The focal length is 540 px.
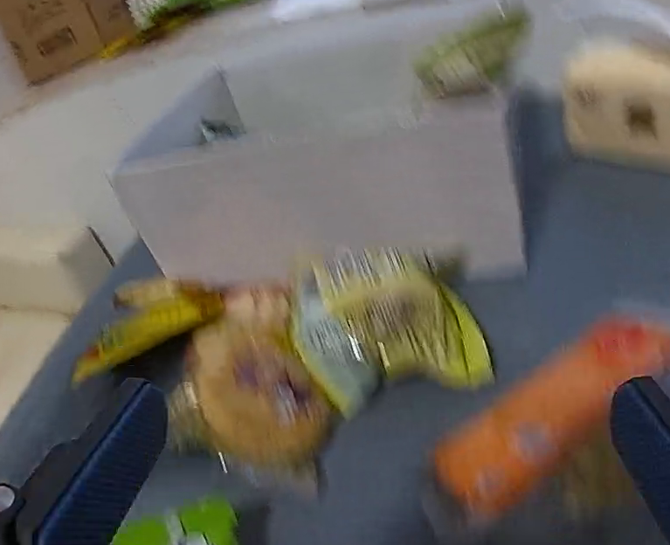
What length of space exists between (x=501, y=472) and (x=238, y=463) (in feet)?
0.516

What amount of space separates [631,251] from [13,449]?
478 mm

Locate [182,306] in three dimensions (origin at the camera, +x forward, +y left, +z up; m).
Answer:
(0.379, 0.111, -0.026)

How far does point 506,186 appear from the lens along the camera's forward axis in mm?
294

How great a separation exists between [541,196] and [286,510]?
0.937 feet

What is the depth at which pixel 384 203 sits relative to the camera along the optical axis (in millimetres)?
323

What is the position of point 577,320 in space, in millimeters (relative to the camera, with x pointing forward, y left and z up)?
(291, -141, -30)

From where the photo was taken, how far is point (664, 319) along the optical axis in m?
0.267

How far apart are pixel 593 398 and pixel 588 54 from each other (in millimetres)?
295

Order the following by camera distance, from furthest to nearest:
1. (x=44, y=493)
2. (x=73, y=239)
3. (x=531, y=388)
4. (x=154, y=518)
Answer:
(x=73, y=239), (x=154, y=518), (x=531, y=388), (x=44, y=493)

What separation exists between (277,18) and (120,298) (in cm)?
35.9

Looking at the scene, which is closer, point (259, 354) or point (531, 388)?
point (531, 388)

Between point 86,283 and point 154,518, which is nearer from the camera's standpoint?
point 154,518

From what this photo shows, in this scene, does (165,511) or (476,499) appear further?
(165,511)

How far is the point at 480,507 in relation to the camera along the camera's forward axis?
0.197 meters

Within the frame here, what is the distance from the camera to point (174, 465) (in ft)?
1.007

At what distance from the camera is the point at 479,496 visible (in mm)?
199

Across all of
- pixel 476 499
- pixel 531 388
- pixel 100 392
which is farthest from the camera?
pixel 100 392

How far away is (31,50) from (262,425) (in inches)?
37.16

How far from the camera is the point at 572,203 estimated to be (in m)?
0.367

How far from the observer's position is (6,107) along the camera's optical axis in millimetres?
854

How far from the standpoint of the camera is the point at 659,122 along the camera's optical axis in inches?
13.24

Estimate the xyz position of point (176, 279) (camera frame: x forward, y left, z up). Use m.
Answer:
(0.431, 0.130, -0.007)
